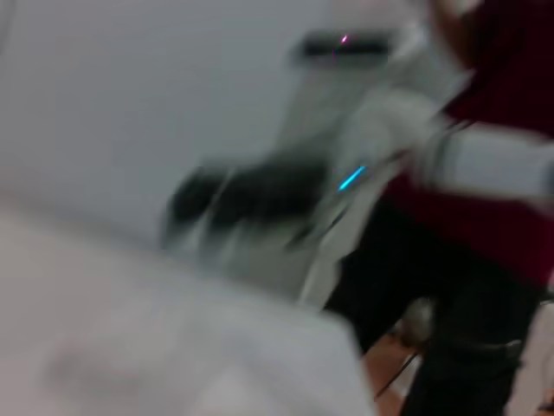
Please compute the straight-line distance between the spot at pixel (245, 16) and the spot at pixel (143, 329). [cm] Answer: 46.3 cm
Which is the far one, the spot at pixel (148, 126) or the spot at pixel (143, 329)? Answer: The spot at pixel (148, 126)
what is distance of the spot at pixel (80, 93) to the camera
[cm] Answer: 71.8 cm
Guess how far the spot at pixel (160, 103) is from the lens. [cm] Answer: 75.6 cm
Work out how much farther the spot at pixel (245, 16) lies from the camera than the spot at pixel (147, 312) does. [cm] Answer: 13.2 cm
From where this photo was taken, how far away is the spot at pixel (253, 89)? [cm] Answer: 82.0 cm
